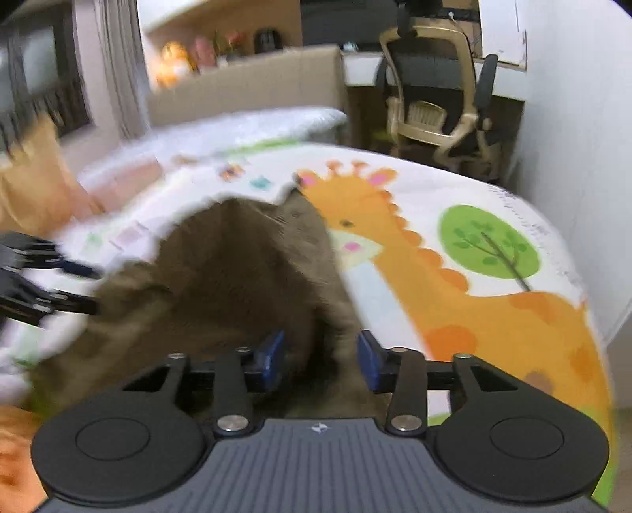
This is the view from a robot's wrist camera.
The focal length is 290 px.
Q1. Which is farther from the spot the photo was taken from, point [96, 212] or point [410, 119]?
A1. point [410, 119]

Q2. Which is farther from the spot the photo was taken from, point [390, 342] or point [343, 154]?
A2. point [343, 154]

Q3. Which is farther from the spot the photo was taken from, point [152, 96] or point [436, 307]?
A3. point [152, 96]

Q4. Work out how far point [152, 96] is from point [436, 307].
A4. 2338 mm

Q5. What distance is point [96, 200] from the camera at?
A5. 545 mm

